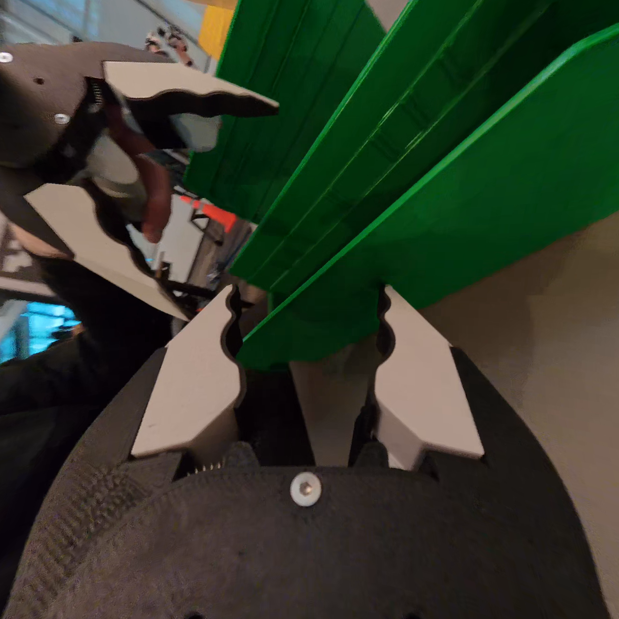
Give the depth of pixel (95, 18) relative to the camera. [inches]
Roughly 129.1 in from the viewpoint.
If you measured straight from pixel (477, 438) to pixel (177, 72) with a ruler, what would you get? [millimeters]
The distance is about 238 mm.
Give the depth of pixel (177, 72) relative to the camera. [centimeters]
It's about 16.2 cm away.
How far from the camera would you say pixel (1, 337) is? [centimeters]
Roughly 401.0 cm.
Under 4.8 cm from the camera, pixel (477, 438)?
Nope
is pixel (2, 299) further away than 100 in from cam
Yep
